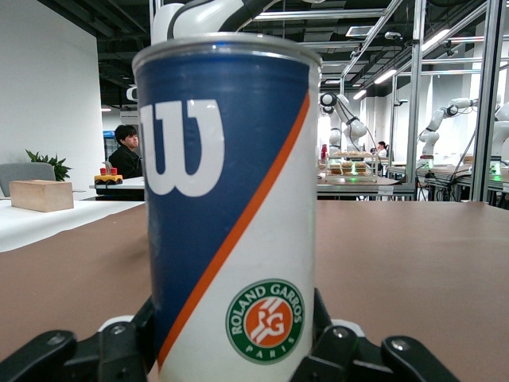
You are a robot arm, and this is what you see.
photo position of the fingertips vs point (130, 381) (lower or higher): higher
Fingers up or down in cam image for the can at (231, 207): up
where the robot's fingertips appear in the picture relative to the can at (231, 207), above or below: below
